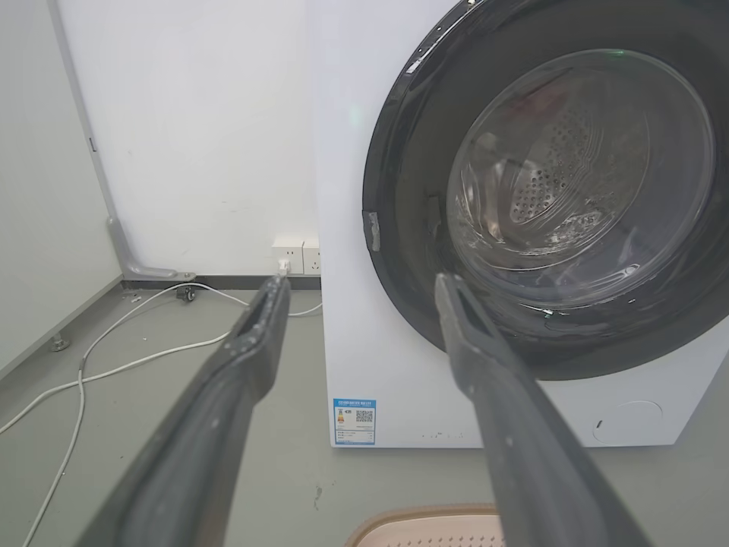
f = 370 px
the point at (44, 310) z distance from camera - 91.1 centimetres
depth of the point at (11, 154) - 79.1 centimetres
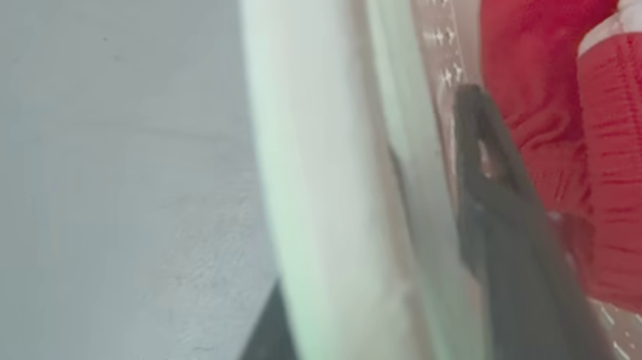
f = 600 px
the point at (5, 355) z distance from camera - 29.2 centimetres
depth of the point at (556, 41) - 17.2 centimetres
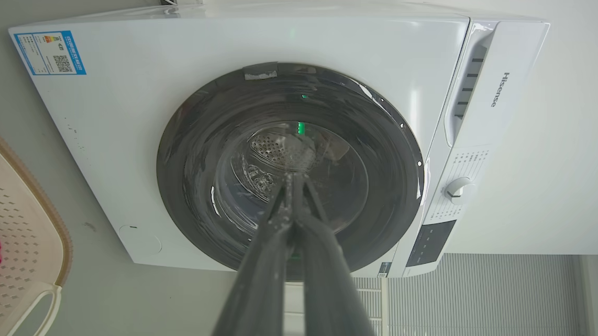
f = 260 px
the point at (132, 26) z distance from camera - 37.2 centimetres
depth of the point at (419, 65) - 36.9 centimetres
